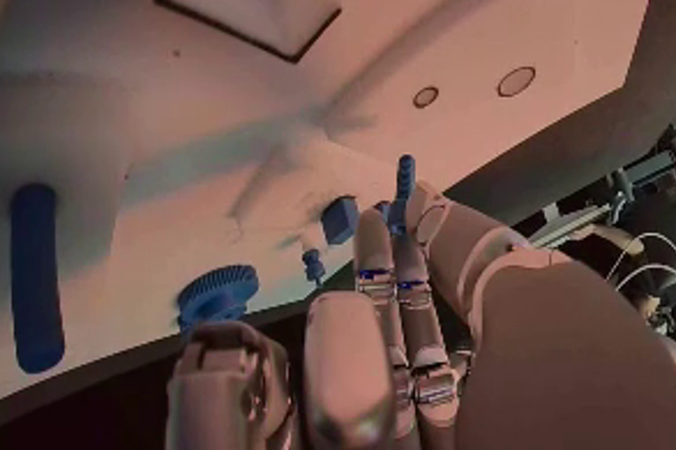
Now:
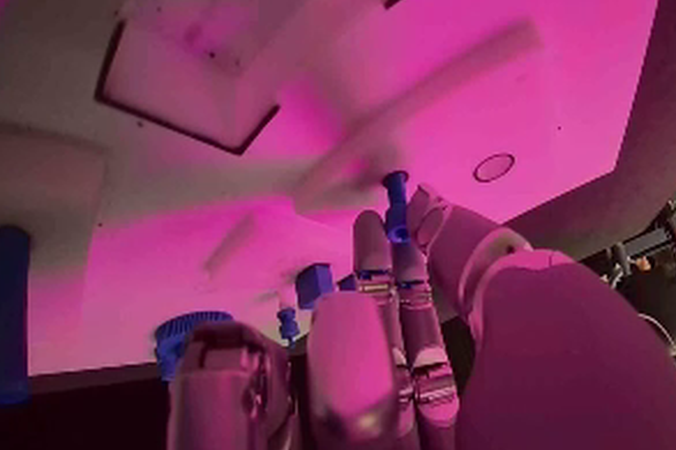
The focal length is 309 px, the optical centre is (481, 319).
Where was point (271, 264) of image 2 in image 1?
[297, 202]
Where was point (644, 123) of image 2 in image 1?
[653, 39]
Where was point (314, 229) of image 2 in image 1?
[343, 158]
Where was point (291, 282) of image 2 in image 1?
[317, 220]
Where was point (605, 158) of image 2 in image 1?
[615, 74]
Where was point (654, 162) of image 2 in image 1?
[660, 79]
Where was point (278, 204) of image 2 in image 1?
[308, 133]
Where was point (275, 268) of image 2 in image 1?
[302, 206]
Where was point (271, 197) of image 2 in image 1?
[302, 126]
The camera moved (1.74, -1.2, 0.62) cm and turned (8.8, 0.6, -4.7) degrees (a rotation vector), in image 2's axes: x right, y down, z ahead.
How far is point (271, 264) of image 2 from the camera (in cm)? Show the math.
In image 1: (297, 202)
Lens distortion: too large to triangulate
Depth: about 14.1 cm
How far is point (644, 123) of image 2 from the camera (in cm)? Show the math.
In image 1: (653, 39)
Lens distortion: too large to triangulate
Depth: about 17.8 cm
